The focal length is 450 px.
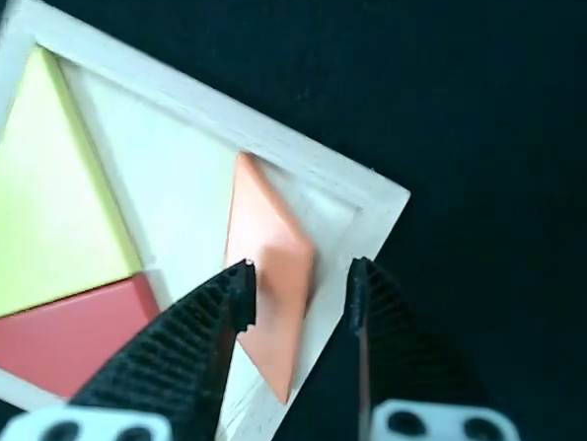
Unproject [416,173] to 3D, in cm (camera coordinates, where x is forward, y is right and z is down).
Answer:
(13.8, 3.8, -1.5)

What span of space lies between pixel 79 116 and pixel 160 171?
2.9 cm

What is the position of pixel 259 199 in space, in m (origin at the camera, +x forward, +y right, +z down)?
(0.136, -0.010, -0.006)

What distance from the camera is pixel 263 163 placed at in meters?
0.137

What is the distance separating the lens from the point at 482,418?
7.6 centimetres

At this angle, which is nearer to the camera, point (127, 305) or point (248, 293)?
point (248, 293)

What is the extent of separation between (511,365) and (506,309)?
0.021 meters

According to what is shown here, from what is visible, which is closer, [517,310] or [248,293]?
[248,293]

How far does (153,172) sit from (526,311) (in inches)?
5.03

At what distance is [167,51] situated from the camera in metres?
0.130

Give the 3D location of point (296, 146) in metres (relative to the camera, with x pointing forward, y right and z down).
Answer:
(0.135, 0.001, -0.022)

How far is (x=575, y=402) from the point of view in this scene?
15.6 cm

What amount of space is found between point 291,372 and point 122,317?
5.8 cm

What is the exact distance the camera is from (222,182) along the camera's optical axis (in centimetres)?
13.9

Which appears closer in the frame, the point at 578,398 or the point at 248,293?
the point at 248,293

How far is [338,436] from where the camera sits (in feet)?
0.523

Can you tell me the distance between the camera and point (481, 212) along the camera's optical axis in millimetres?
141

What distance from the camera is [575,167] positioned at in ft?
0.451

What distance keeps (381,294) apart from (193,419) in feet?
0.171

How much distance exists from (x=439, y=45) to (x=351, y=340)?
0.315 feet

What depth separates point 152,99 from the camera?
132 millimetres
